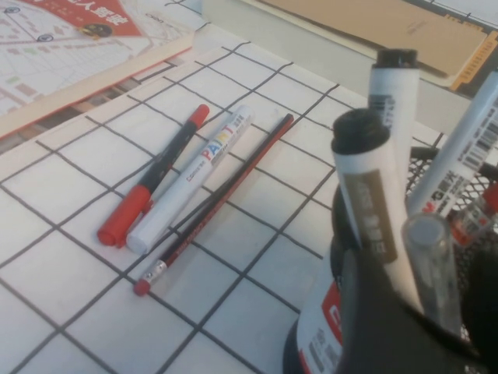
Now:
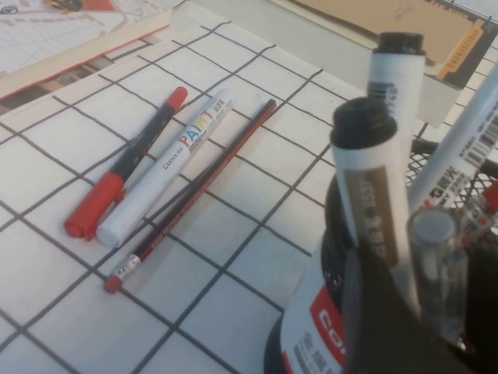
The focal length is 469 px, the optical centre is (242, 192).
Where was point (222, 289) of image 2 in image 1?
[243, 292]
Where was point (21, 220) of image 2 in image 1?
[58, 230]
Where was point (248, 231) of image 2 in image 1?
[267, 239]
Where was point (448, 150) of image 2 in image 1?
[447, 155]
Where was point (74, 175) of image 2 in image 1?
[105, 189]
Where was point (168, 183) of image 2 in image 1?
[191, 194]
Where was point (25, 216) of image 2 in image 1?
[62, 227]
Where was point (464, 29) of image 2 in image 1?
[478, 41]
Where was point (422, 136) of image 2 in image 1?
[437, 146]
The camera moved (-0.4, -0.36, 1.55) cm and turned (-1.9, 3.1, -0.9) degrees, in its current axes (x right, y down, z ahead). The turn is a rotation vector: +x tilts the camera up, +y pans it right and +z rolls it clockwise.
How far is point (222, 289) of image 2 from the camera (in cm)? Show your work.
Same point in image 1: (243, 292)
Lens distortion: small
Without the rotation = (243, 292) rotated by (1.9, -3.1, 0.9) degrees = (216, 276)
Parallax in y = 276 − 289 = -13 px
Pixels from centre = 276 − 192 = 84 px
Depth = (focal length × move down − pixels from centre × move ahead) / parallax = (469 × (-0.36) − 84 × 1.55) / (-13) = (-168.84 − 130.2) / (-13) = -299.04 / (-13) = 23.0 cm
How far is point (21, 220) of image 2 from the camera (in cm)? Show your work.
Same point in image 1: (58, 230)
Lens distortion: small
Without the rotation = (58, 230) rotated by (1.9, -3.1, 0.9) degrees = (28, 212)
Parallax in y = 212 − 220 = -8 px, too small to triangulate
Estimated depth ≈ 23.2 cm
